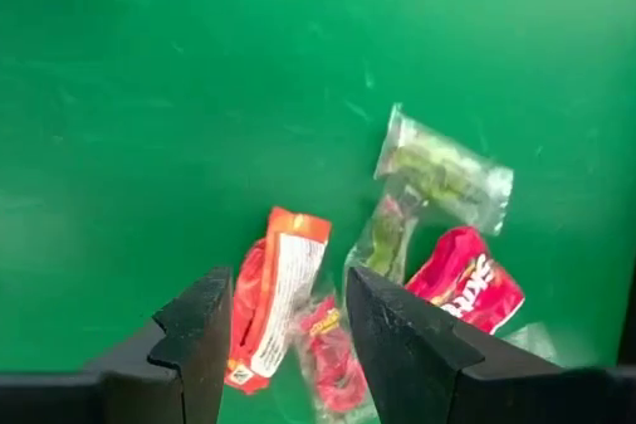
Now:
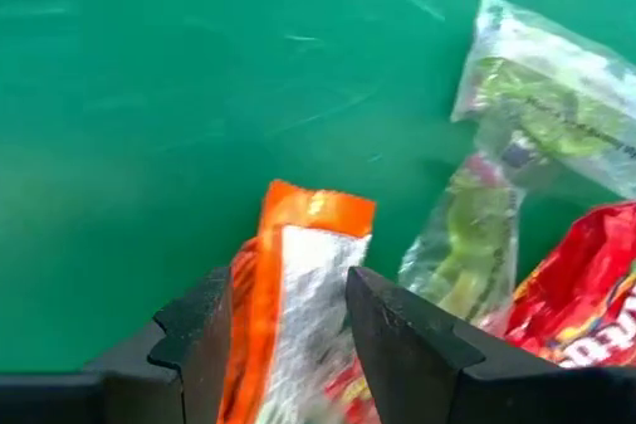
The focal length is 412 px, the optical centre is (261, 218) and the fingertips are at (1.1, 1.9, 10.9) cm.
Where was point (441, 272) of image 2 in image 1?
[368, 263]
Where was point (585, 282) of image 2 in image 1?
[445, 271]
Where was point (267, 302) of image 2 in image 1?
[268, 274]
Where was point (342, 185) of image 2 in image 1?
[312, 211]
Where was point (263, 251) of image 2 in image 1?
[267, 246]
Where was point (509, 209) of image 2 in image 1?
[401, 227]
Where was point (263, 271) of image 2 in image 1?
[267, 257]
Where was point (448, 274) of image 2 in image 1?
[370, 264]
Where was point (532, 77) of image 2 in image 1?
[416, 157]
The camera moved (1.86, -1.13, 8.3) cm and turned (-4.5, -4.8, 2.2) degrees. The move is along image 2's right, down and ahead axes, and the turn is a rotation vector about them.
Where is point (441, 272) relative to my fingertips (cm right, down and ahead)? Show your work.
Same point in image 1: (368, 263)
Lens distortion: small
Without the rotation = (368, 263) rotated by (4.5, 4.8, -2.2) degrees = (406, 226)
Parallax in y = 226 - 272 = -46 px
Pixels from centre = 226 - 218 = 8 px
Depth = (focal length * move down - pixels from centre * move ahead) / parallax = (412 * (-1.13) - 8 * 8.3) / (-46) = (-465.56 - 66.4) / (-46) = -531.96 / (-46) = 11.6 cm
Right of the camera = (x - centre x) * depth / focal length = (441 - 261) * 11.6 / 412 = 5.1 cm
Down from the camera = (y - centre y) * depth / focal length = (272 - 218) * 11.6 / 412 = 1.5 cm
Offset = (right, down, depth) - fingertips = (5.1, 1.5, 11.6) - (1.1, 1.9, 10.9) = (4.0, -0.4, 0.7) cm
Would the fingertips close on that exact spot? maybe
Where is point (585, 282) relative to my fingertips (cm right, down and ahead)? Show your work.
Same point in image 1: (445, 271)
Lens distortion: small
Without the rotation = (445, 271) rotated by (4.5, 4.8, -2.2) degrees = (488, 232)
Parallax in x = 488 - 585 = -97 px
Pixels from centre = 488 - 261 = 227 px
Depth = (focal length * move right - pixels from centre * move ahead) / parallax = (412 * 1.86 - 227 * 8.3) / (-97) = (766.32 - 1884.1) / (-97) = -1117.78 / (-97) = 11.5 cm
Right of the camera = (x - centre x) * depth / focal length = (585 - 261) * 11.5 / 412 = 9.0 cm
Down from the camera = (y - centre y) * depth / focal length = (282 - 218) * 11.5 / 412 = 1.8 cm
Offset = (right, down, depth) - fingertips = (9.0, 1.8, 11.5) - (1.1, 1.9, 10.9) = (7.9, -0.1, 0.6) cm
Would the fingertips close on that exact spot? no
